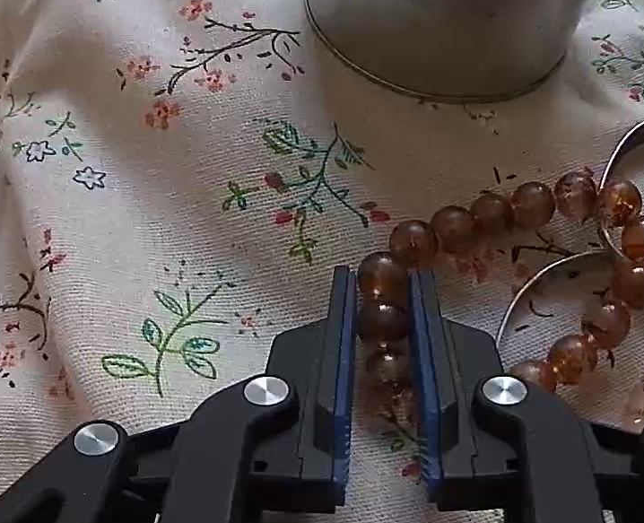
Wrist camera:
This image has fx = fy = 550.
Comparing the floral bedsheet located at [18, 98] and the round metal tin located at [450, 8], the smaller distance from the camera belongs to the round metal tin.
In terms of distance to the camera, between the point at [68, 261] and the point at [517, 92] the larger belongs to the point at [517, 92].
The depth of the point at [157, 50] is 15.6 cm.
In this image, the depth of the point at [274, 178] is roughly 14.3 cm.
